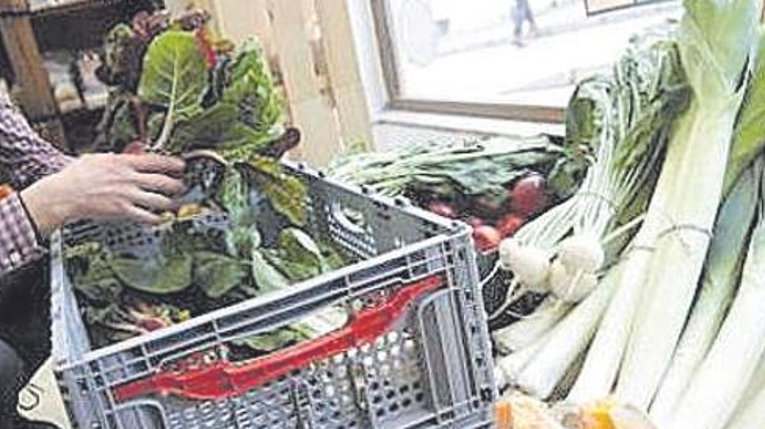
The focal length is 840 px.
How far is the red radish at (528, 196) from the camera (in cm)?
149.0
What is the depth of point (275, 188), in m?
1.157
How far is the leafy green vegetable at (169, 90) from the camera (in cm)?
114.1
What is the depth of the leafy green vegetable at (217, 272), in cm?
111.1
